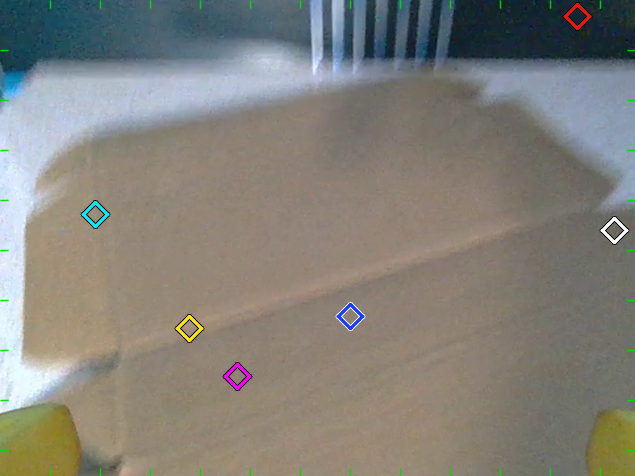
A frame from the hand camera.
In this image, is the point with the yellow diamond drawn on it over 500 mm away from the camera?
No
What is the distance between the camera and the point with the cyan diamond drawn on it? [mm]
Its depth is about 314 mm.
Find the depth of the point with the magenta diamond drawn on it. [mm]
About 227 mm.
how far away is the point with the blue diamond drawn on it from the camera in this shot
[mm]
Approximately 251 mm.
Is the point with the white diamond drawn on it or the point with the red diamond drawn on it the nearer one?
The point with the white diamond drawn on it is nearer the lens.
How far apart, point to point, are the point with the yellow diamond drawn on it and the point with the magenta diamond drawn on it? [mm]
approx 38 mm
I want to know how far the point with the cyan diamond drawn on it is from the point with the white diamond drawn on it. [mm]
Somewhere around 309 mm.
